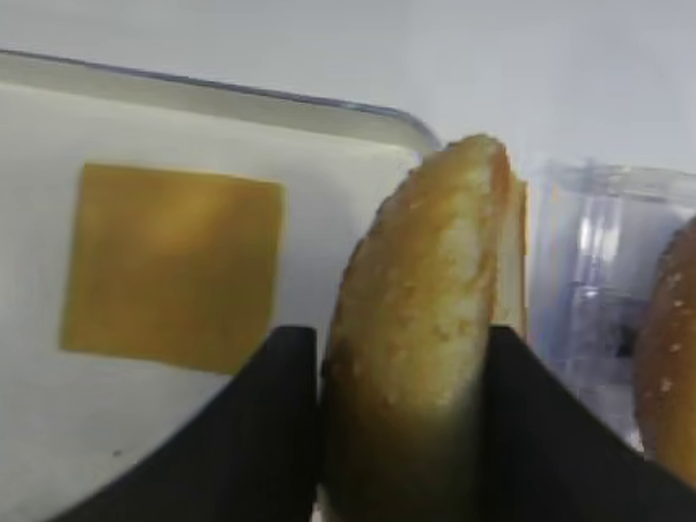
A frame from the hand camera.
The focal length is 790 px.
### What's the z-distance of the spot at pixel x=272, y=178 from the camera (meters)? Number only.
0.339

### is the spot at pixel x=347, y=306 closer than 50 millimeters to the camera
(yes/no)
No

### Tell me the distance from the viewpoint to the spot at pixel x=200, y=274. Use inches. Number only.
13.6

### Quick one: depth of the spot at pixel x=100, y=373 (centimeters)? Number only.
35.6

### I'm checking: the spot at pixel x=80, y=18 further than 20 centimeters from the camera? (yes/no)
Yes

